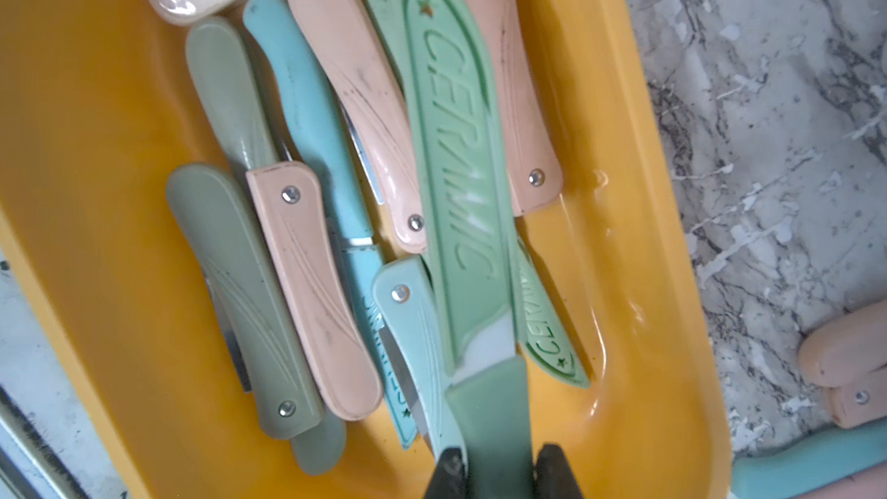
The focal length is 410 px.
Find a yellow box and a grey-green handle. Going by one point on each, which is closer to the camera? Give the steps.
Yellow box: at (43, 52), depth ≈ 11.6 cm
Grey-green handle: at (205, 197), depth ≈ 13.7 cm
Compare the depths: 11.6 < 13.7
Closer to the camera: yellow box
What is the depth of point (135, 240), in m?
0.130
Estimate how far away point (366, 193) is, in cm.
15.6
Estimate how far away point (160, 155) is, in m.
0.143
